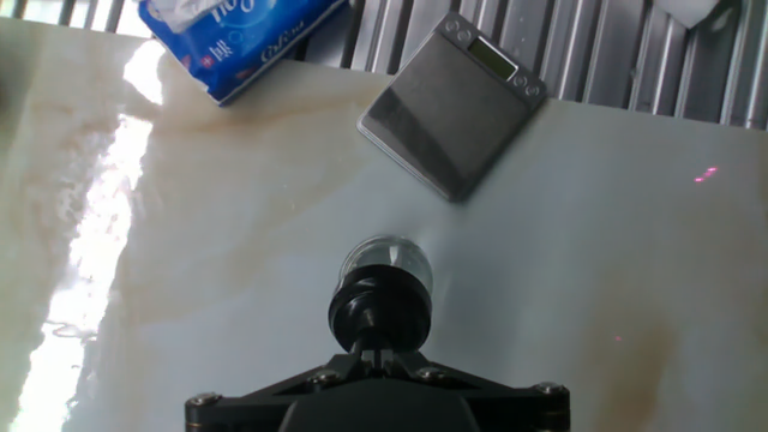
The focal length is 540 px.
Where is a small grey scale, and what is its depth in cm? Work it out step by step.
Position in the image: (460, 101)
Opposite edges: (406, 167), (499, 50)
Span in pixels = sqrt((499 - 406)^2 + (167 - 50)^2) = 149 px
Real span ≈ 12.4 cm
Distance from the camera = focal length * real span / span in pixels = 540 * 12.4 / 149 = 44.9 cm
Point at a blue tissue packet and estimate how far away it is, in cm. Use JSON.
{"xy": [231, 46], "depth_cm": 41.2}
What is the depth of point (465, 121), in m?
0.438
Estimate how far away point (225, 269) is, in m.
0.444
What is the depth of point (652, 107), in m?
0.457
